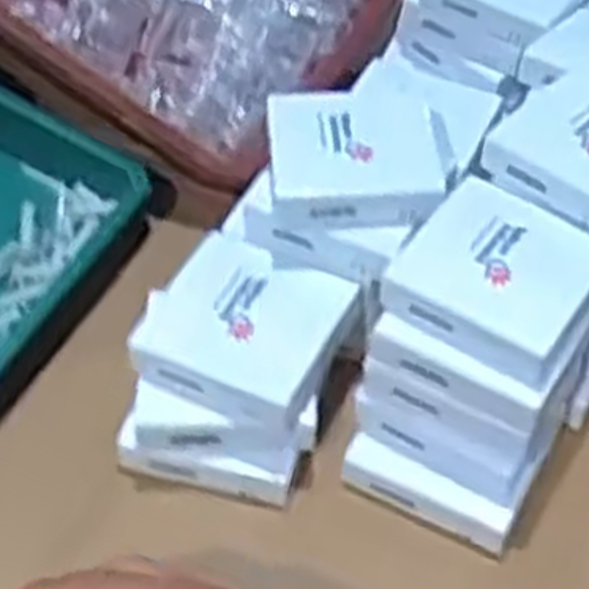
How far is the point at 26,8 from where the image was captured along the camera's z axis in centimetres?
72.8

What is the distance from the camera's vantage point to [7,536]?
29.83 inches

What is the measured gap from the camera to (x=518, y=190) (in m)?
0.584

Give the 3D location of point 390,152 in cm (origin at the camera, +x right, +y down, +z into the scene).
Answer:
(4.9, -7.2, 61.0)

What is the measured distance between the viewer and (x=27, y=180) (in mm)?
714

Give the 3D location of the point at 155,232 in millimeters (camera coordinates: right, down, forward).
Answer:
(-81, -36, 713)

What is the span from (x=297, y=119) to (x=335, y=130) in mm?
22

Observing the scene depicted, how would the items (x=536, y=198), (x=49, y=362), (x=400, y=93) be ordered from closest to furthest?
(x=536, y=198), (x=400, y=93), (x=49, y=362)

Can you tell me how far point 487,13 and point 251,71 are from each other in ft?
0.519

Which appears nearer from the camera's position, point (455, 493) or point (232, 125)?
point (455, 493)

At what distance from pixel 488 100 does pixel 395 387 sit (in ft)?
0.695

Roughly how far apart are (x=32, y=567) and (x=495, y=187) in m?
0.377

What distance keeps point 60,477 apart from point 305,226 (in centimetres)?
25.5

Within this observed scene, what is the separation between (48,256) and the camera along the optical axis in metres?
0.677

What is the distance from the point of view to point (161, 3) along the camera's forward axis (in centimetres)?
75.7

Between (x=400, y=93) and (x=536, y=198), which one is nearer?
(x=536, y=198)

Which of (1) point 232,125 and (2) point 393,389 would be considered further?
(1) point 232,125

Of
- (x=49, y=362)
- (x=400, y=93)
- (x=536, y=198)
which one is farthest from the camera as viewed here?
(x=49, y=362)

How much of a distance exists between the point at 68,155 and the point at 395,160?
0.202 m

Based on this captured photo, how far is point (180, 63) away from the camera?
76.1cm

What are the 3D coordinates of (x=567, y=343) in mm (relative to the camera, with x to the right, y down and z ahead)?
(125, 22, 551)

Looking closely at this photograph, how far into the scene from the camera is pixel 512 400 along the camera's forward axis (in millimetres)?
545

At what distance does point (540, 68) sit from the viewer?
65.1 cm
